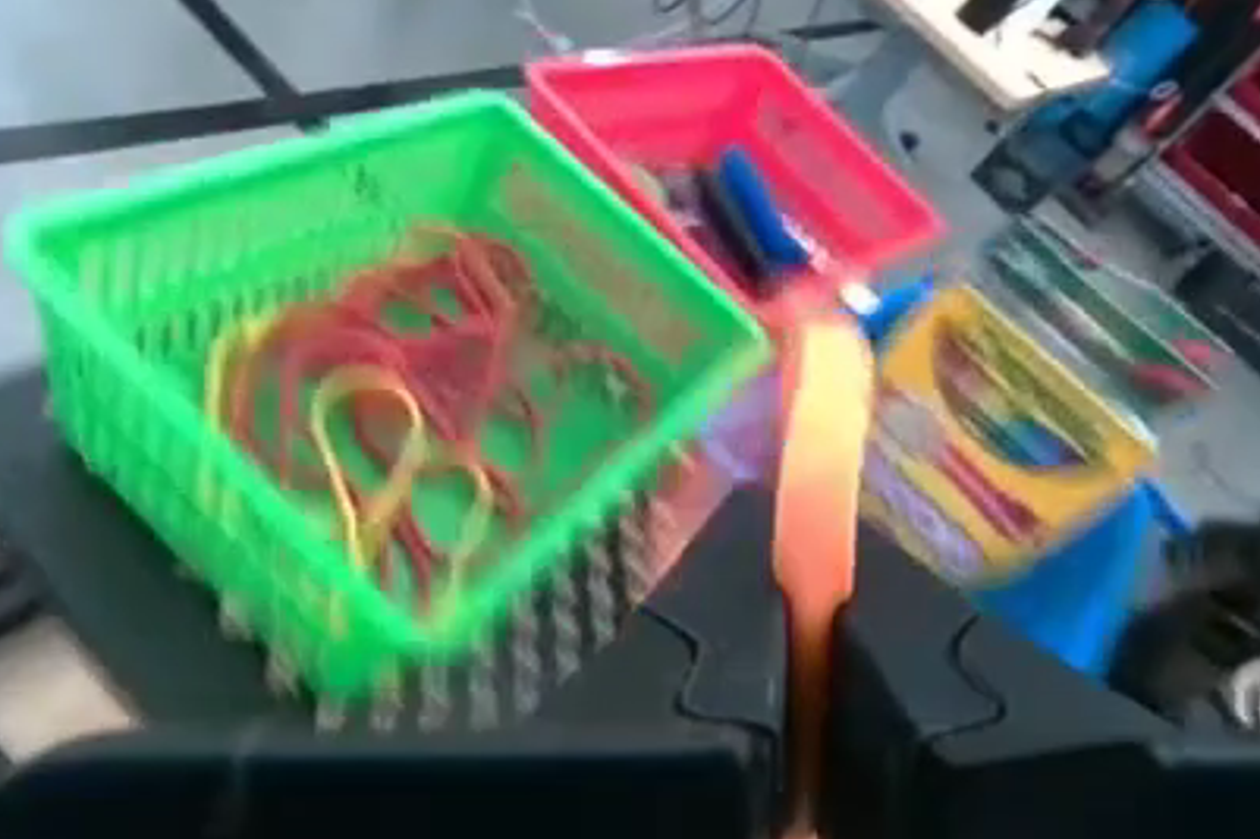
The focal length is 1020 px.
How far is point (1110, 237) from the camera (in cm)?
361.9
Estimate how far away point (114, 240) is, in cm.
21.2
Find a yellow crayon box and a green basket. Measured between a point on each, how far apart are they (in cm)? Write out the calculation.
Yellow crayon box: at (1007, 457), depth: about 29.1 cm
Green basket: at (155, 259), depth: about 22.7 cm
Gap in the image plane: about 21.6 cm
Depth gap = 29.1 - 22.7 = 6.4 cm
Straight-line distance = sqrt(gap in the image plane^2 + depth gap^2) = sqrt(21.6^2 + 6.4^2) = 22.5 cm
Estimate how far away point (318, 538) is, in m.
0.180
